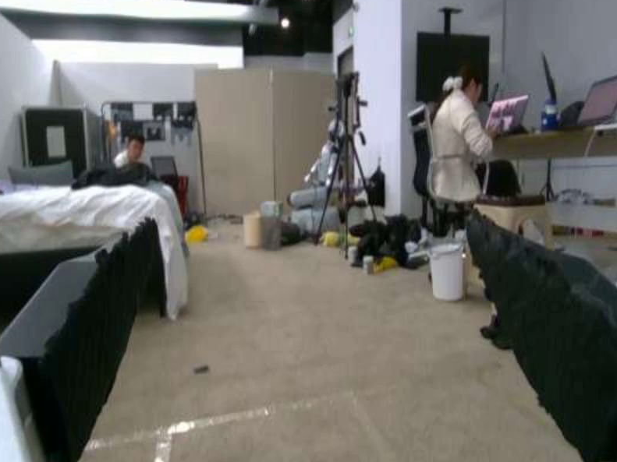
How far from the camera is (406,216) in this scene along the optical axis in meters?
4.36

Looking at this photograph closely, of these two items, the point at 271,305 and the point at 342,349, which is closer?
the point at 342,349

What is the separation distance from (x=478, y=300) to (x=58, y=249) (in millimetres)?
2351

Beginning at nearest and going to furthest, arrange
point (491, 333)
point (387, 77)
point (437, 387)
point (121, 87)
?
point (437, 387), point (491, 333), point (387, 77), point (121, 87)

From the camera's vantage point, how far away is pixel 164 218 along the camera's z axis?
81.40 inches

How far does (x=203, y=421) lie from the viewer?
1236 millimetres

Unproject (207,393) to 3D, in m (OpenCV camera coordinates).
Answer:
(-0.378, 0.456, 1.396)

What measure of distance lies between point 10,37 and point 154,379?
5056mm

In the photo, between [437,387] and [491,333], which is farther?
[491,333]

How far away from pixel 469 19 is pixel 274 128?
3.15 meters

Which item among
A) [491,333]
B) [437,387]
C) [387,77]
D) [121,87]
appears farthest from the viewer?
[121,87]

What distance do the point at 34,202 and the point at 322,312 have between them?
5.335 feet

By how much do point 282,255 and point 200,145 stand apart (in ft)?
9.06

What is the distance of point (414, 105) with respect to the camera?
175.43 inches

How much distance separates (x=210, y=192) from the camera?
6131 millimetres

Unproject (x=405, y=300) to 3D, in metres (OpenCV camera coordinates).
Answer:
(0.579, 0.314, 2.329)

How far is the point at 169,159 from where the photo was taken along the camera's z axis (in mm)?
5652

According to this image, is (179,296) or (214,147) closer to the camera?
(179,296)

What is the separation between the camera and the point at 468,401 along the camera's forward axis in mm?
1345

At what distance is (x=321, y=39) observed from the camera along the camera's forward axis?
9.67 metres

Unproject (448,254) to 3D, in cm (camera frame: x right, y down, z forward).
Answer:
(80.4, 10.2, 225.3)

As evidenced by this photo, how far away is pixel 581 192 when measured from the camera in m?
4.67

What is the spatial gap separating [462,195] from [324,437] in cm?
189.5
